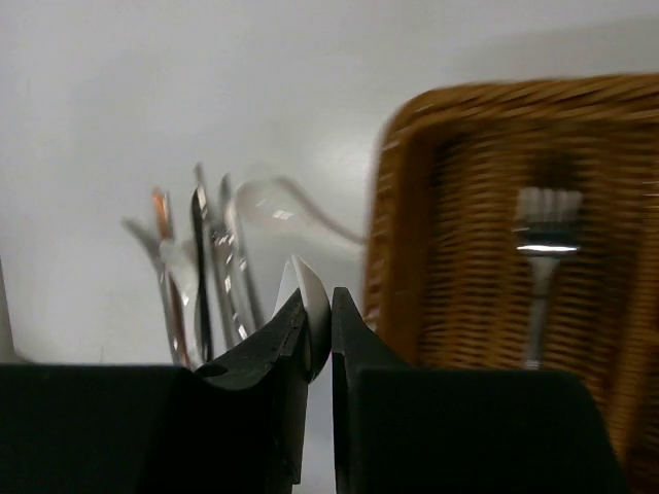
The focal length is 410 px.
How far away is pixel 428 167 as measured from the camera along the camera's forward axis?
0.238 meters

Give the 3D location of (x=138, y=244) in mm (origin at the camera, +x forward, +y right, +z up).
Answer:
(435, -217, 0)

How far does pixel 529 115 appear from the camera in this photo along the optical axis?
0.176m

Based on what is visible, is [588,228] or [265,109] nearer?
[588,228]

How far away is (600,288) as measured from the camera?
217mm

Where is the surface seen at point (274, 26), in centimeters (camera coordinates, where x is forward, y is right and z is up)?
(30.3, -4.8, 16.4)

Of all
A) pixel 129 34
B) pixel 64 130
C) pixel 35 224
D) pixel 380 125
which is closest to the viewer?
pixel 380 125

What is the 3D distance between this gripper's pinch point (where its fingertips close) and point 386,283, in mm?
83

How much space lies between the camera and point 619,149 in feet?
0.666

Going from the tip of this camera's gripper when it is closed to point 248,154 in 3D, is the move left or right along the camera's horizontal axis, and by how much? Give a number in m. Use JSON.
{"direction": "left", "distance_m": 0.069}

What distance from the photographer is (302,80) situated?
29.8 cm

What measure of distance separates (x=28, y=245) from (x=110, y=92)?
0.304m

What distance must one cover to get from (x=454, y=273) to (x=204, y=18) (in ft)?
0.954

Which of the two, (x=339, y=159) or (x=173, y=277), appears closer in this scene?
(x=339, y=159)

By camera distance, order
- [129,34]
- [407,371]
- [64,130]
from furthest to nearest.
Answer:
[64,130], [129,34], [407,371]

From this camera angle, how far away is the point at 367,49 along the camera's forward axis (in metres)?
0.269

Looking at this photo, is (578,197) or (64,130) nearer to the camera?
(578,197)

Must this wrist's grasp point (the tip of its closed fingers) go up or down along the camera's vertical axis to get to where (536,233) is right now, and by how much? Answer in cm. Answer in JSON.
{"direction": "up", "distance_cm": 2.5}

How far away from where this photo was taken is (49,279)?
1.823 ft

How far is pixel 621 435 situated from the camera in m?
0.179

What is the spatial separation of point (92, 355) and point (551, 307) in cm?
55.2

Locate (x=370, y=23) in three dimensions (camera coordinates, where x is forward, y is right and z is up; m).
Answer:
(0.265, 0.021, 0.146)

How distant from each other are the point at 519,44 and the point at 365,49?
0.319 feet

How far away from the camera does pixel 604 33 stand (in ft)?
0.668

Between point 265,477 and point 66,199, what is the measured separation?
0.552 m

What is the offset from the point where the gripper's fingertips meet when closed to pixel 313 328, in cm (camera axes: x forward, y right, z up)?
(-4.0, -0.1, -0.4)

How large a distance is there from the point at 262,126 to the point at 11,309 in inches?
23.50
